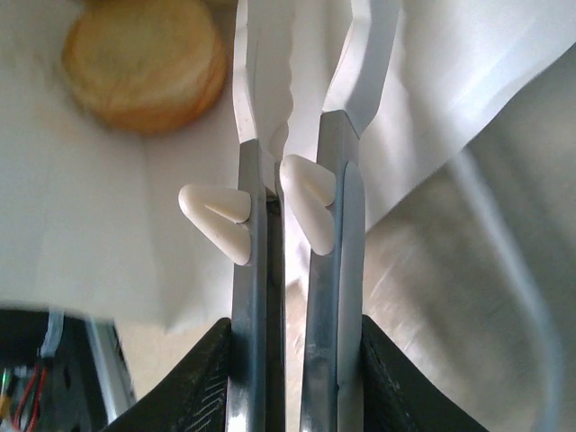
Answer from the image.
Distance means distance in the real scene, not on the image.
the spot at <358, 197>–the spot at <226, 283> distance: 126 millimetres
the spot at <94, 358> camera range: 241 millimetres
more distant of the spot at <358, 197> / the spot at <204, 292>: the spot at <204, 292>
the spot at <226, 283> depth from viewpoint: 197 millimetres
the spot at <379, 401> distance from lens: 68 millimetres
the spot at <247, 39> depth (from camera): 112 millimetres
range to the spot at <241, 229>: 88 millimetres
